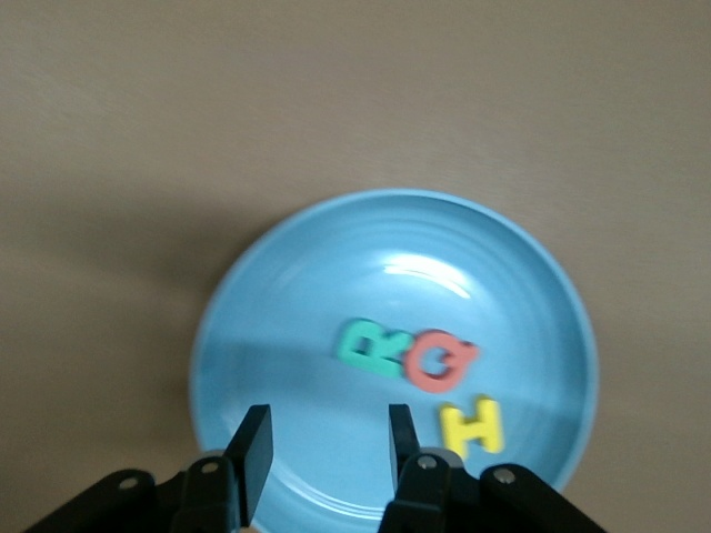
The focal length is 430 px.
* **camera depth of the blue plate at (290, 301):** 217 millimetres
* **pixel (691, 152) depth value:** 225 millimetres
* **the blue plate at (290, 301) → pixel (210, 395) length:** 60 millimetres
